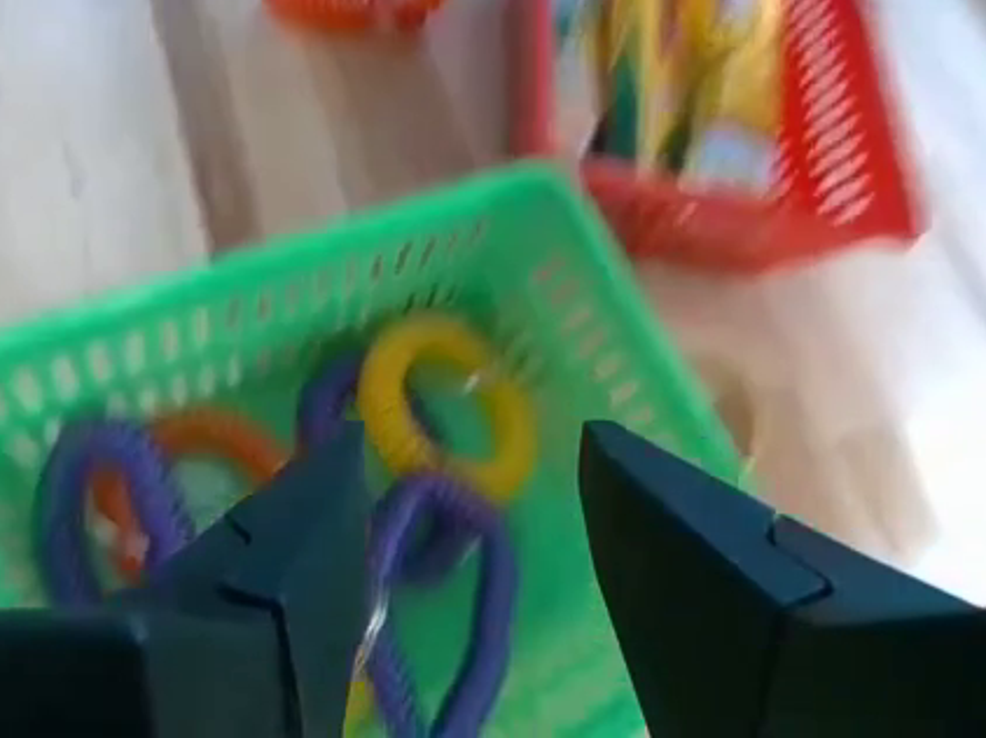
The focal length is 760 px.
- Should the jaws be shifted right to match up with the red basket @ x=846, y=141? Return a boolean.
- True
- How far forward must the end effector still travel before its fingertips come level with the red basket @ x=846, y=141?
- Roughly 14.1 centimeters
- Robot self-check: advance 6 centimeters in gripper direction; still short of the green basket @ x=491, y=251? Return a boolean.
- True
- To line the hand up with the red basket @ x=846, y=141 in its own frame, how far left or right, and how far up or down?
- Right 12.2 centimeters / up 2.5 centimeters
